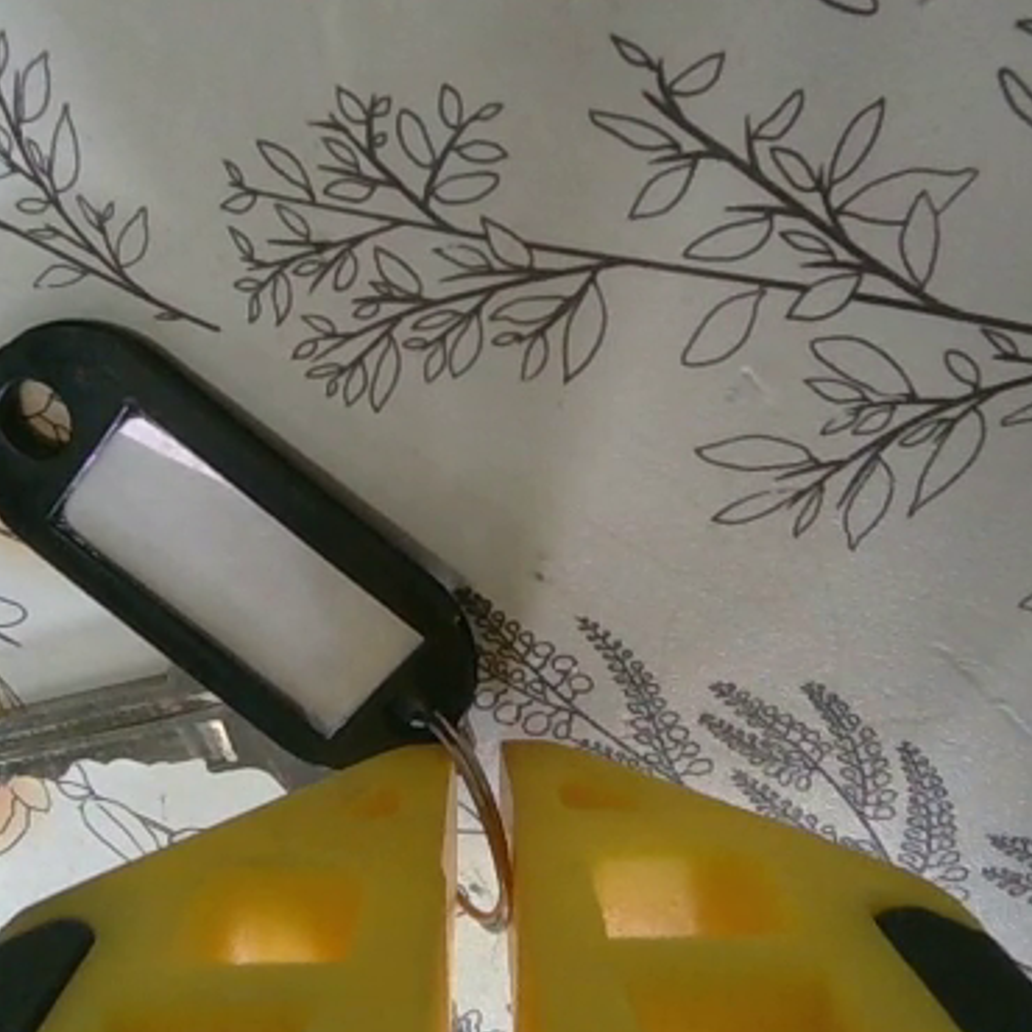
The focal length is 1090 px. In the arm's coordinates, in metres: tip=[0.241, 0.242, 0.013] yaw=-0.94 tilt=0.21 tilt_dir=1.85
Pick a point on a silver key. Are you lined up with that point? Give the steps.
Silver key: at (163, 718)
Spot straight below the gripper: (486, 768)
Offset right in the picture ≈ -0.030 m
Offset up in the picture ≈ 0.001 m
Picture right, in the arm's axes = (cos(yaw), sin(yaw)) = (cos(-0.94), sin(-0.94)) = (0.590, -0.808)
Picture up, in the arm's axes = (-sin(yaw), cos(yaw)) = (0.808, 0.590)
Move = offset right × picture right + offset up × picture up = -0.030 × (0.590, -0.808) + 0.001 × (0.808, 0.590) = (-0.017, 0.025) m
New position = tip + move = (0.241, 0.242) + (-0.017, 0.025) = (0.224, 0.267) m
Length of the move = √((-0.017)² + 0.025²) = 0.030 m
Lined up (within 0.02 m)? 0.030 ≥ 0.02, so no
